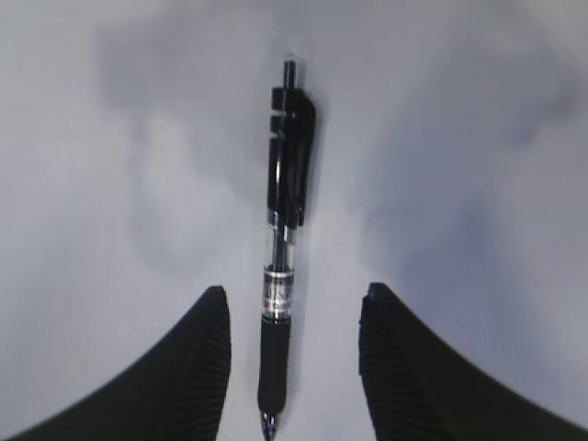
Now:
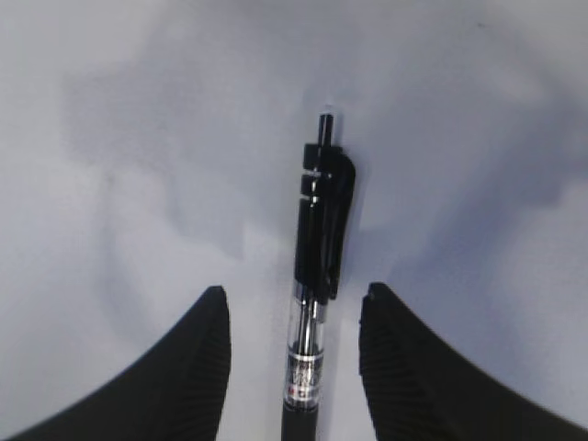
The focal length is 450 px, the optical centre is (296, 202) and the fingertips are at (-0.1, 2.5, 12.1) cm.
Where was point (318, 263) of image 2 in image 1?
[287, 192]
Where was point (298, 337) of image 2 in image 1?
[272, 258]
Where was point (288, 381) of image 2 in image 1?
[264, 297]
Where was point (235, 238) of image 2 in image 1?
[216, 171]
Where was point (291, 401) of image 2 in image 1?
[268, 313]
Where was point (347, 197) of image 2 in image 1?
[310, 134]
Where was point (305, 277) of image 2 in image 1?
[276, 205]
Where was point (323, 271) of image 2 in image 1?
[292, 200]
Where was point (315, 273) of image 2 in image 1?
[284, 201]
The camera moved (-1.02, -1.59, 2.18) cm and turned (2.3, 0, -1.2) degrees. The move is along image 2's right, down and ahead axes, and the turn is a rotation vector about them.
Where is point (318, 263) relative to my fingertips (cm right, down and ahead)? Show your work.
Match in image 1: (287, 192)
Lens distortion: small
Without the rotation = (287, 192) rotated by (-2.3, 0, 1.2) degrees = (287, 210)
Parallax in y = 210 - 263 = -53 px
Pixels from centre = 210 - 202 = 8 px
Depth = (focal length * move down - pixels from centre * move ahead) / parallax = (450 * (-1.59) - 8 * 2.18) / (-53) = (-715.5 - 17.44) / (-53) = -732.94 / (-53) = 13.8 cm
Right of the camera = (x - centre x) * depth / focal length = (318 - 296) * 13.8 / 450 = 0.7 cm
Down from the camera = (y - centre y) * depth / focal length = (263 - 202) * 13.8 / 450 = 1.9 cm
Offset = (right, down, depth) - fingertips = (0.7, 1.9, 13.8) - (-0.1, 2.5, 12.1) = (0.8, -0.6, 1.7) cm
Is that point where the fingertips would close? no
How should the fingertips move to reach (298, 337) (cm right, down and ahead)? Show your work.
Match in image 1: (272, 258)
Lens distortion: small
Without the rotation = (272, 258) rotated by (-2.3, 0, 1.2) degrees = (270, 276)
Parallax in y = 276 - 337 = -61 px
Pixels from centre = 276 - 202 = 74 px
Depth = (focal length * move down - pixels from centre * move ahead) / parallax = (450 * (-1.59) - 74 * 2.18) / (-61) = (-715.5 - 161.32) / (-61) = -876.82 / (-61) = 14.4 cm
Right of the camera = (x - centre x) * depth / focal length = (298 - 296) * 14.4 / 450 = 0.1 cm
Down from the camera = (y - centre y) * depth / focal length = (337 - 202) * 14.4 / 450 = 4.3 cm
Offset = (right, down, depth) - fingertips = (0.1, 4.3, 14.4) - (-0.1, 2.5, 12.1) = (0.2, 1.8, 2.3) cm
Is that point where the fingertips would close? no
